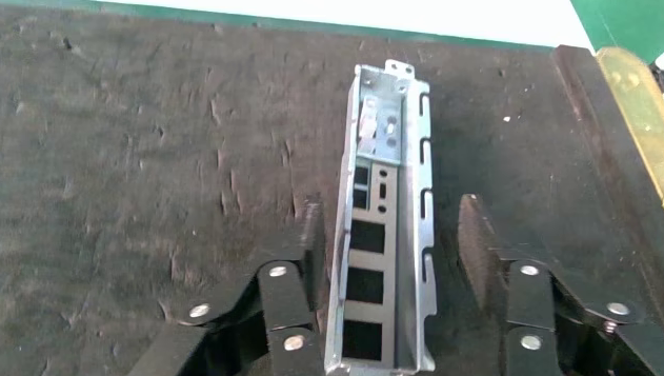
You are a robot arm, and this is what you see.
The depth of the point at x=9, y=309 is 6.3 in.
Of the point at x=560, y=284 and the point at x=495, y=104, the more remote from the camera is the point at x=495, y=104.
Measured from the camera, the point at x=58, y=146 is 7.4 in away.
The z-distance from the camera to the point at x=214, y=224 is 7.3 in.
Along the camera's viewing axis, the point at x=378, y=208 is 7.1 in out.
The point at x=165, y=135 appears at a camera distance of 7.8 in.
